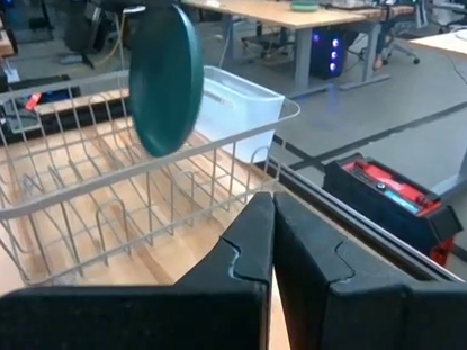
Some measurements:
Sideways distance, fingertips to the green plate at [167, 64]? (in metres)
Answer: Left by 0.11 metres.
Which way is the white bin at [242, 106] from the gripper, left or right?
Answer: Left.
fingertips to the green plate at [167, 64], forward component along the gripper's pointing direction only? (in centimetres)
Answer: About 37 centimetres.
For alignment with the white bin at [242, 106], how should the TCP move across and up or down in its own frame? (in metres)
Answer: Left by 0.02 metres; down by 0.07 metres.
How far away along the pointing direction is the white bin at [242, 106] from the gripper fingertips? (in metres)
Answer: About 0.39 metres.
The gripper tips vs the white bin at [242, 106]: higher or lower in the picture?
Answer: Lower.
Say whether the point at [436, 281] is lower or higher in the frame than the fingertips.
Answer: Lower.
